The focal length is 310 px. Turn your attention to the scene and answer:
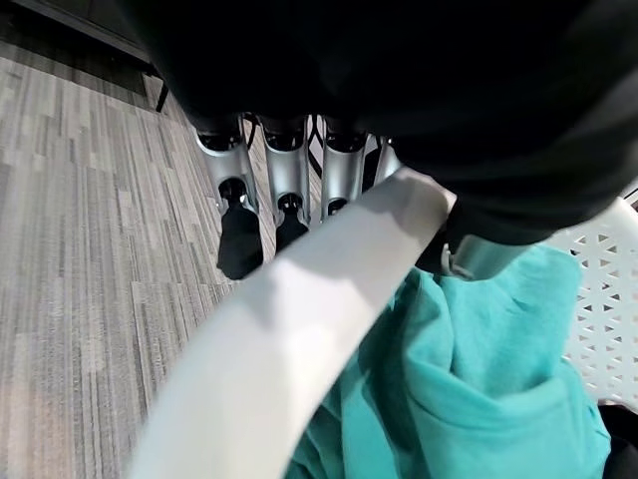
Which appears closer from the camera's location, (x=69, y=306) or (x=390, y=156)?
(x=390, y=156)

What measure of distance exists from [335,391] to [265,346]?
0.321ft

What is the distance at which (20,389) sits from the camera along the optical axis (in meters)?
0.574

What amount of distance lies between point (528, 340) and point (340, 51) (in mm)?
153

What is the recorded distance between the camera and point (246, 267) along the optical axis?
10.6 centimetres

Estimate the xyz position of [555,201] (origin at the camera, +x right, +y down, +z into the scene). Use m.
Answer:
(0.045, -0.011, 0.061)

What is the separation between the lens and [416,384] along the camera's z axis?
0.426 feet

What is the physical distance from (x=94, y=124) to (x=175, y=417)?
147.6 cm

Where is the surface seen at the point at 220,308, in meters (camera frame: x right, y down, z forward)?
(-0.023, 0.011, 0.067)

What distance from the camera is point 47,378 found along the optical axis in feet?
1.997

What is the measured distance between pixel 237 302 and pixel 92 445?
0.751 meters

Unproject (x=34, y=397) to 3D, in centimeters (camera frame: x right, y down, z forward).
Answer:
(-55.0, 26.1, 57.8)

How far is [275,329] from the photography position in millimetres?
66

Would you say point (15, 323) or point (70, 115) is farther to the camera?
point (70, 115)

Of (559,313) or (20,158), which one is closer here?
(559,313)

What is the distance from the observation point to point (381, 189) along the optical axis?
0.097 m

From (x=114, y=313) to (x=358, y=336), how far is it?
0.879m

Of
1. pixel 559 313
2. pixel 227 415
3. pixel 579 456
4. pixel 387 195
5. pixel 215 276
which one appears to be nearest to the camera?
pixel 227 415

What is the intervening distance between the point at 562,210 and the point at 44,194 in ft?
3.799

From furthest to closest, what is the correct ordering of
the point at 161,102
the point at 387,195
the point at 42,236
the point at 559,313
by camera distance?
1. the point at 161,102
2. the point at 42,236
3. the point at 559,313
4. the point at 387,195

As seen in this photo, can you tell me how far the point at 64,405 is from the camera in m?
0.598

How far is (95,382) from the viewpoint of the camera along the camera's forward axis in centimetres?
65.3

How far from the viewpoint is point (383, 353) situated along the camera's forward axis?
0.478 feet
